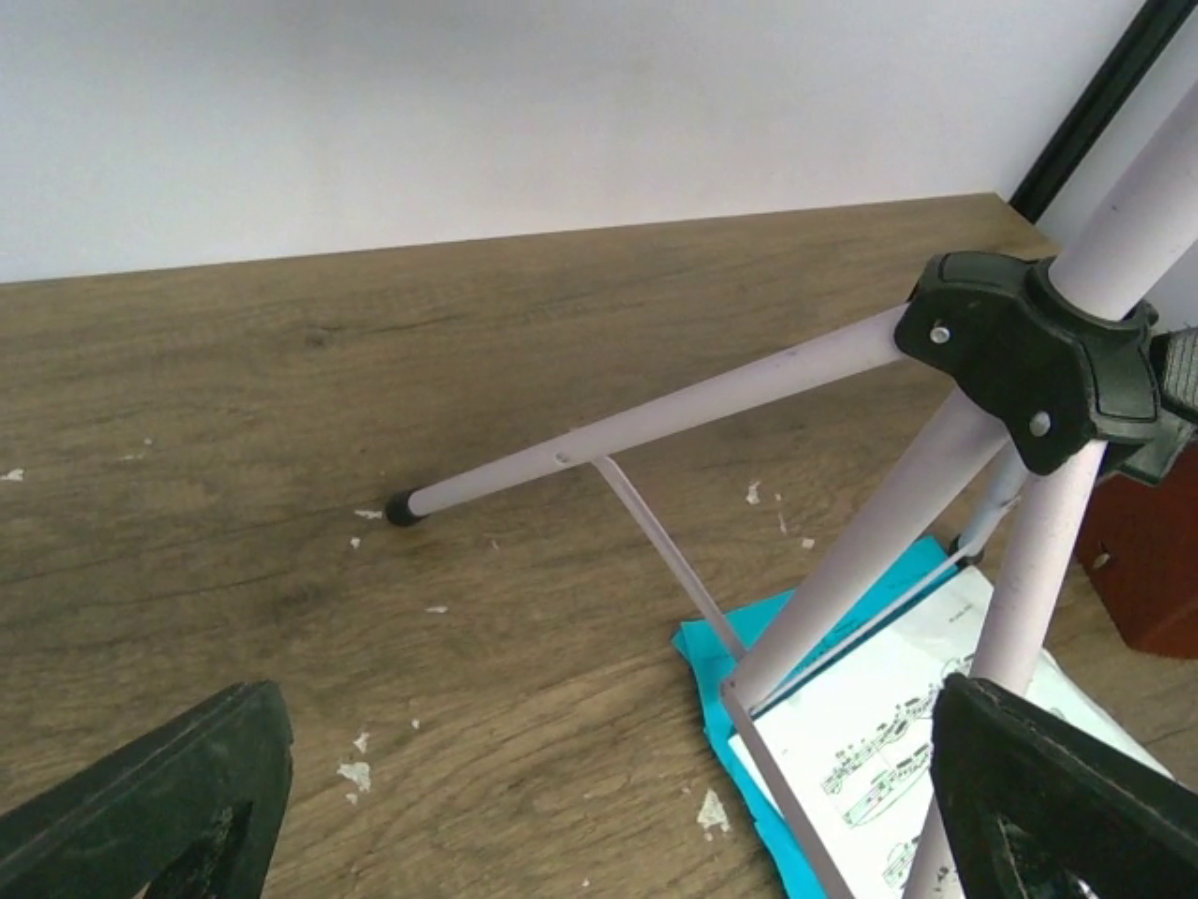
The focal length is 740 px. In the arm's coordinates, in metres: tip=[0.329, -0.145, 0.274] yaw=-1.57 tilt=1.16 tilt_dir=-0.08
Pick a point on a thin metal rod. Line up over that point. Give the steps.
Thin metal rod: at (858, 347)
Going straight down, the gripper lands: below the image
Gap right in the image ~ 0.073 m
Gap up in the image ~ 0.115 m
Image right, in the arm's axes = (cos(yaw), sin(yaw)) = (cos(-1.57), sin(-1.57)) = (0.001, -1.000)
Image up, in the arm's axes = (-sin(yaw), cos(yaw)) = (1.000, 0.001)
Move = gap right * image right + gap up * image up = 0.073 * (0.001, -1.000) + 0.115 * (1.000, 0.001) = (0.115, -0.073) m
New position = tip + move = (0.329, -0.145) + (0.115, -0.073) = (0.444, -0.218) m
Distance to move = sqrt(0.115**2 + (-0.073)**2) = 0.136 m
Lined up before moving (within 0.02 m)? 0.136 >= 0.02, so no
